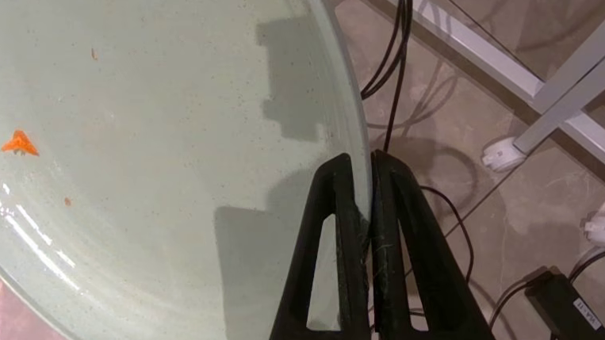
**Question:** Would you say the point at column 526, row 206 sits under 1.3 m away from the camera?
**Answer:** Yes

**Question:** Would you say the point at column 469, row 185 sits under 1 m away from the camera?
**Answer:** Yes

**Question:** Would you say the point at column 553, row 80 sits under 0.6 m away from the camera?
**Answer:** Yes

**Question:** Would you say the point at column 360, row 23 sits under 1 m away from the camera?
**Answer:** Yes

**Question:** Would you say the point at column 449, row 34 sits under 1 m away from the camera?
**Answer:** Yes

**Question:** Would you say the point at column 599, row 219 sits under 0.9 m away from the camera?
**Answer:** Yes

